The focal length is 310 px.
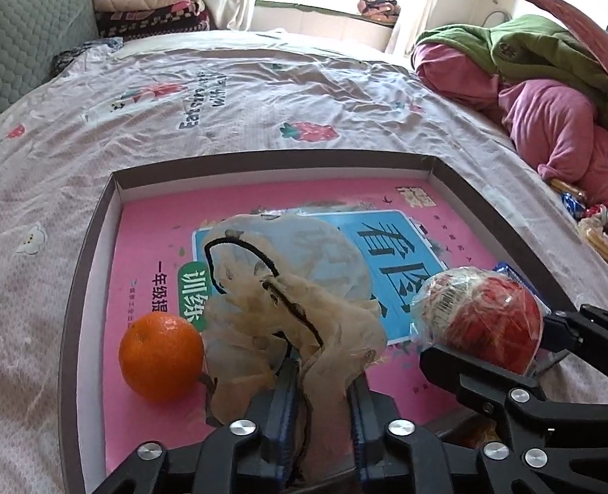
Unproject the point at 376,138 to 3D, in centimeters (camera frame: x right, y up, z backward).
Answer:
(9.2, 14.4, -38.1)

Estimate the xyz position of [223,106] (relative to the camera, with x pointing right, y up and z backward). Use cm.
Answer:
(-10.9, 19.1, -37.6)

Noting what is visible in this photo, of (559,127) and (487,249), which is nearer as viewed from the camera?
(487,249)

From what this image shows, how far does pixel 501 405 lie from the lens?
0.079 meters

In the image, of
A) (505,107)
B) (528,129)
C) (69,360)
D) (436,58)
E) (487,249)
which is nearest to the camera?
(69,360)

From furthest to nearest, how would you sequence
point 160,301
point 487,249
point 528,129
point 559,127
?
point 528,129 > point 559,127 > point 487,249 > point 160,301

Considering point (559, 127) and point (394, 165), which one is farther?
point (559, 127)

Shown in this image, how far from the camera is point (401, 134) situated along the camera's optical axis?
0.407 m

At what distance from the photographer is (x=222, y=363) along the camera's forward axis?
4.39 inches

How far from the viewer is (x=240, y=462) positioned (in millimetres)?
61

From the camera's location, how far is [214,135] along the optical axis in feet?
1.037

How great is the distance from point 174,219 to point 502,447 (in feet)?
0.739

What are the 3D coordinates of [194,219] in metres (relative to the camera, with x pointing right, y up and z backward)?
(-0.079, 0.022, -0.214)

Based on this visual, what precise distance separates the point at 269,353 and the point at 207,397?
4.4 cm

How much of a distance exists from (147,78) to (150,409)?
1.855 feet

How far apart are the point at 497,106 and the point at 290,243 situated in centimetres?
84.6

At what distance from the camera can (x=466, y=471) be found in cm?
5.2

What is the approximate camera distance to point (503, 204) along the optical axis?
31.0cm

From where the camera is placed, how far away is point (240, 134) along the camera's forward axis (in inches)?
12.73

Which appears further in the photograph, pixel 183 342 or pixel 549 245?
pixel 549 245

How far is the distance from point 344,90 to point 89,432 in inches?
22.76

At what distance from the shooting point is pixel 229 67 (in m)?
0.524

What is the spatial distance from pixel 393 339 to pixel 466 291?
0.186 ft
